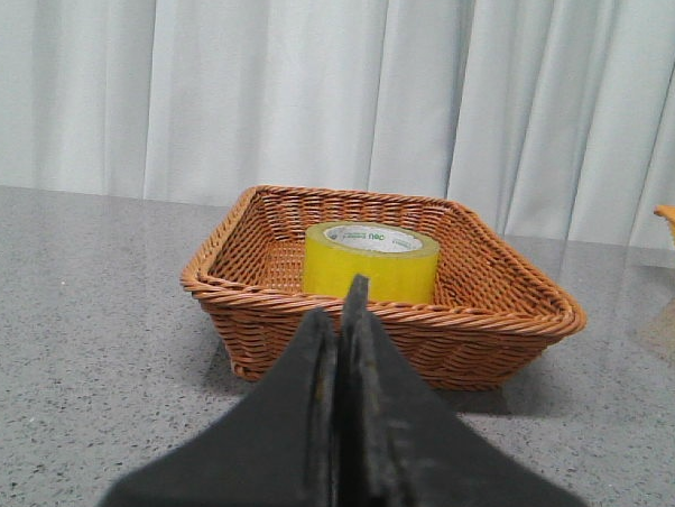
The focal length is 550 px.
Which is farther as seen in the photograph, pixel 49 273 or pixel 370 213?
pixel 370 213

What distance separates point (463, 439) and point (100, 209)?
0.731 m

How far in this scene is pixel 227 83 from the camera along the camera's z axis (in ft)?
2.450

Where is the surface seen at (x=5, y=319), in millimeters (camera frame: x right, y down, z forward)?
(-234, 46, 397)

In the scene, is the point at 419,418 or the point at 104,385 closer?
the point at 419,418

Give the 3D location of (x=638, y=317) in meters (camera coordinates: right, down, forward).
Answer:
(0.285, 0.061, 0.525)

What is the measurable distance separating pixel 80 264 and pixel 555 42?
645mm

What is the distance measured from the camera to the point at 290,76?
74.7cm

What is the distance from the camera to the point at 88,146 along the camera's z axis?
0.770m

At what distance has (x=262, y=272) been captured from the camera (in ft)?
1.660

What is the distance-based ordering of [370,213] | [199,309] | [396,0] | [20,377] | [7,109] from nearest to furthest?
[20,377] < [199,309] < [370,213] < [396,0] < [7,109]

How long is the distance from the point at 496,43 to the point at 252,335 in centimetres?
58.3

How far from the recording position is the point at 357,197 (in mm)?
617

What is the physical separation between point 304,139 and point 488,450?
729 millimetres

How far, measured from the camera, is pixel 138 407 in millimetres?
311

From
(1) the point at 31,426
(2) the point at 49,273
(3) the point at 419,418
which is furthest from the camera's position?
(2) the point at 49,273

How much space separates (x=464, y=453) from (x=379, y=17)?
28.98 inches

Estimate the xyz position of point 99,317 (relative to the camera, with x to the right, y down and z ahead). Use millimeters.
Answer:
(-175, 47, 413)

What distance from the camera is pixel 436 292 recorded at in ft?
1.652

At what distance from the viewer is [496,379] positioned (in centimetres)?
35.5

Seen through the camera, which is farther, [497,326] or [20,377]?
[20,377]

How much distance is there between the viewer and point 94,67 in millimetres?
737

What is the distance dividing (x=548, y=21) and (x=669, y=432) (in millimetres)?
582
